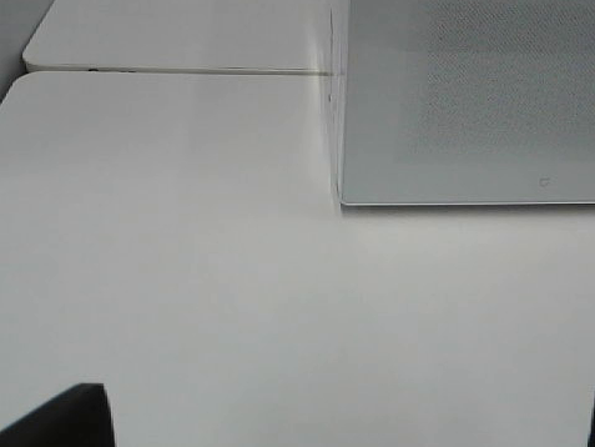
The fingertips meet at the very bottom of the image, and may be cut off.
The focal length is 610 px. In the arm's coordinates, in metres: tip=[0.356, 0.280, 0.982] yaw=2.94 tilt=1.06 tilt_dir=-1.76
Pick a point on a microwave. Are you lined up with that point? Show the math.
Microwave: at (545, 106)
Spot straight below the gripper: below the picture
Error right in the picture: about 0.131 m
Error up in the picture: about 0.303 m
Picture right, in the arm's axes = (cos(yaw), sin(yaw)) = (cos(2.94), sin(2.94)) = (-0.980, 0.200)
Picture up, in the arm's axes = (-sin(yaw), cos(yaw)) = (-0.200, -0.980)
Move = error right * picture right + error up * picture up = 0.131 * (-0.980, 0.200) + 0.303 * (-0.200, -0.980) = (-0.189, -0.271) m
Goal = tip + move = (0.356, 0.280) + (-0.189, -0.271) = (0.167, 0.009) m
Distance to move = sqrt((-0.189)^2 + (-0.271)^2) = 0.330 m
Lined up (within 0.02 m)? 0.330 >= 0.02, so no
